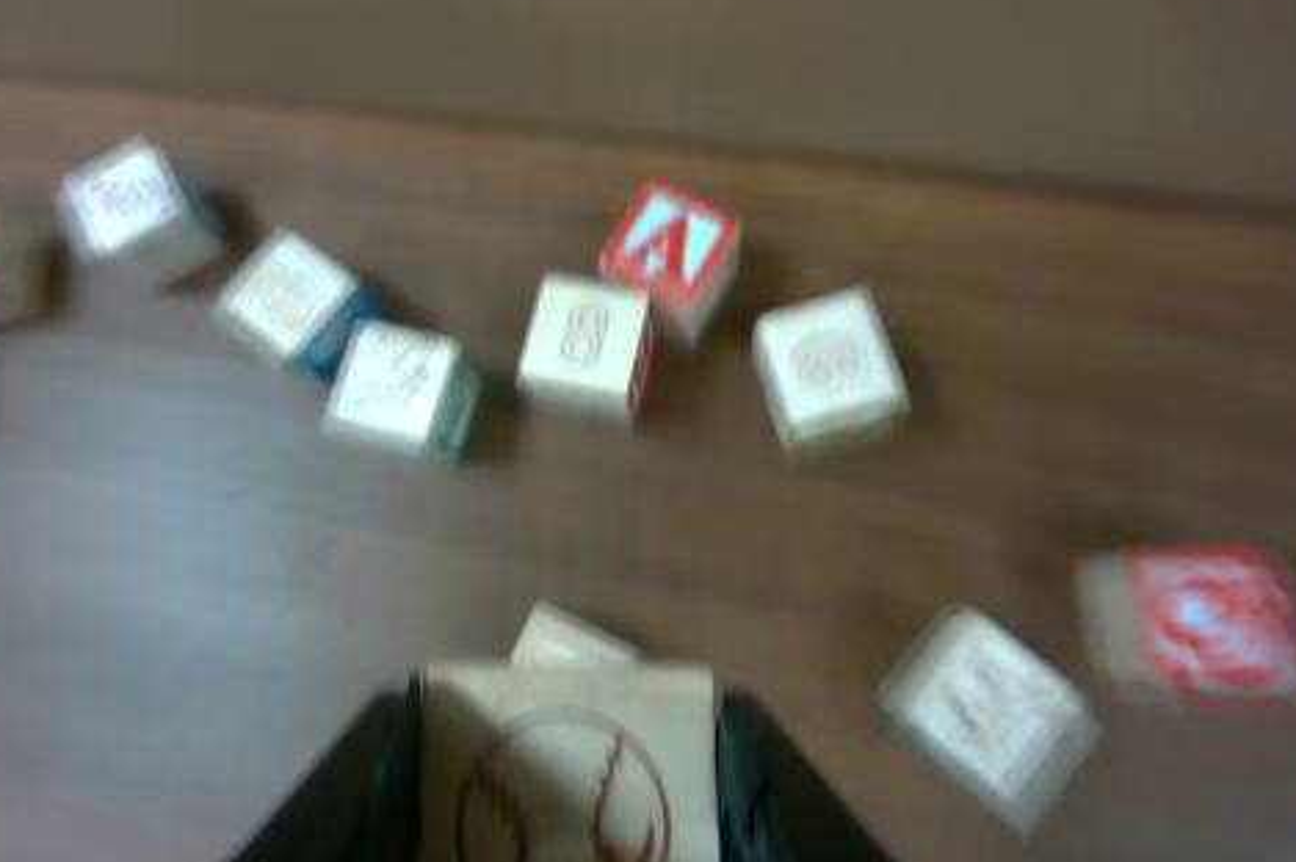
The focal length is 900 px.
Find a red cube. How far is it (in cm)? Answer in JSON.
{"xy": [1195, 614], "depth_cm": 20.3}
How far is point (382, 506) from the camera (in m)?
0.269
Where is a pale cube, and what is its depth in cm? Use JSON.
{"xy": [567, 769], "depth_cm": 8.5}
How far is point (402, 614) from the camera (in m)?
0.260
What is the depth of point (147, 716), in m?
0.263
